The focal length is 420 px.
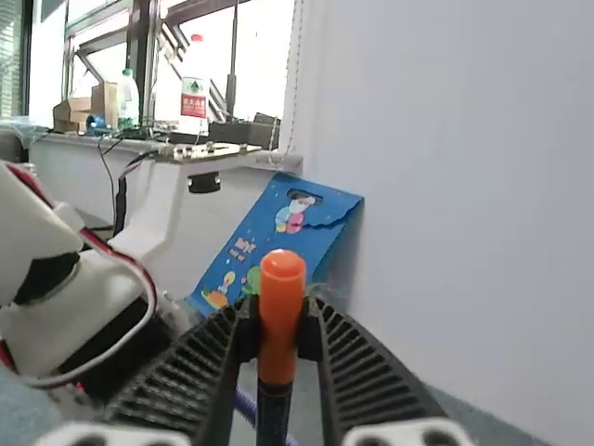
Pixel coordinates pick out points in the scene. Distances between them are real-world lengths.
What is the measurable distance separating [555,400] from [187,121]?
3.312 feet

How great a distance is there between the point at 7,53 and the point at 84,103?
4.233ft

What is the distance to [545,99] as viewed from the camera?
1.468 ft

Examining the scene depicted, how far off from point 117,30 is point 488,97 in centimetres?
172.0

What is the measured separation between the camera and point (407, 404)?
82 millimetres

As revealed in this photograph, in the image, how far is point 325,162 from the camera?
659 millimetres

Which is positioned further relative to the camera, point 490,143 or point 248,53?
point 248,53

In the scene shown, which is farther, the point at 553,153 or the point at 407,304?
the point at 407,304

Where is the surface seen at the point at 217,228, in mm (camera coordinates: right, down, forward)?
(-185, 9, 875)

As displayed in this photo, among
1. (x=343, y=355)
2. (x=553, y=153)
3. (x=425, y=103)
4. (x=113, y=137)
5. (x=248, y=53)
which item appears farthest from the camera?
(x=113, y=137)

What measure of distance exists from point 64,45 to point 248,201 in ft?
6.30

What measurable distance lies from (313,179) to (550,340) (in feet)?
1.28

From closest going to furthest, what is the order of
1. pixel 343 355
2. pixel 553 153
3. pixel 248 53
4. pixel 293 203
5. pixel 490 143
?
pixel 343 355 → pixel 553 153 → pixel 490 143 → pixel 293 203 → pixel 248 53

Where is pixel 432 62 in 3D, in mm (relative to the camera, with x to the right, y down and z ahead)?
(162, -206, 538)

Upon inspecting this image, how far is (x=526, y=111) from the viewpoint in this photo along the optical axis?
0.46m

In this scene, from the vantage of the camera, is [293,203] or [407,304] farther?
[293,203]

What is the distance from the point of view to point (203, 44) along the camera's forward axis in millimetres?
1230

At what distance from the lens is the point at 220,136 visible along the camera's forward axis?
2.813 ft

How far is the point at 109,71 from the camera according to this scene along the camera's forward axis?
5.874ft

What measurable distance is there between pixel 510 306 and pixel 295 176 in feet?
1.26

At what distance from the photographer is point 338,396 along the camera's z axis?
85 millimetres

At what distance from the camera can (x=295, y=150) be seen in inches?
27.69

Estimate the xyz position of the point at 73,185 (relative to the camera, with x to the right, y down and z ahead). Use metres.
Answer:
(-0.858, -0.142, 1.553)
